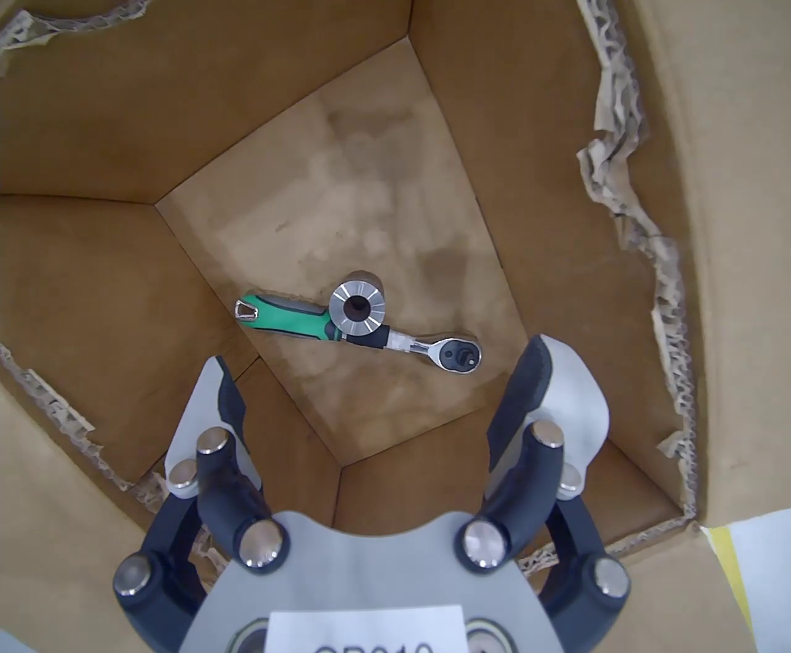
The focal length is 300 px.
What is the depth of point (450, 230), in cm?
23.0
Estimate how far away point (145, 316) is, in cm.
17.9
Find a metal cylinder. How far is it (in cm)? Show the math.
Position in the image: (358, 300)
Endpoints: (329, 303), (384, 303)
Apparent size = 384 - 329 = 55 px
True size ~ 3.9 cm
Depth = focal length * true size / apparent size = 300 * 3.9 / 55 = 21.3 cm
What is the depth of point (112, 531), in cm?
12.3
